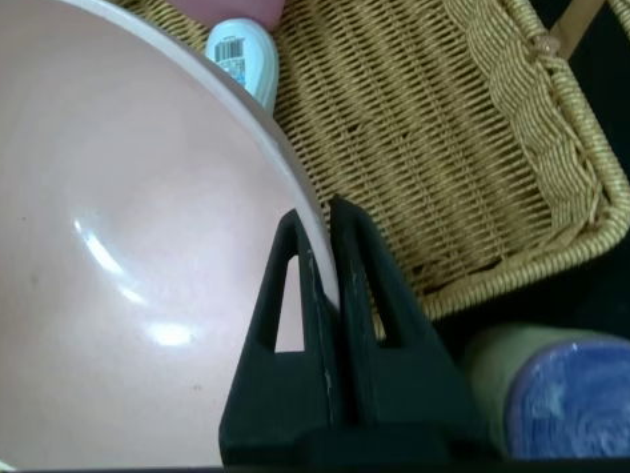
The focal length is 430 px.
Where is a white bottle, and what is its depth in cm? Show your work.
Position in the image: (239, 47)
Opposite edges: (216, 25), (277, 80)
Size in the image = sqrt((277 - 216)^2 + (80 - 25)^2) = 82 px
Real size ≈ 5.3 cm
Distance = focal length * real size / size in the image = 430 * 5.3 / 82 = 27.8 cm
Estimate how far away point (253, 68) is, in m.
0.26
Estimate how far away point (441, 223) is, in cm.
26.2
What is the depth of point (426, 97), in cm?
27.4
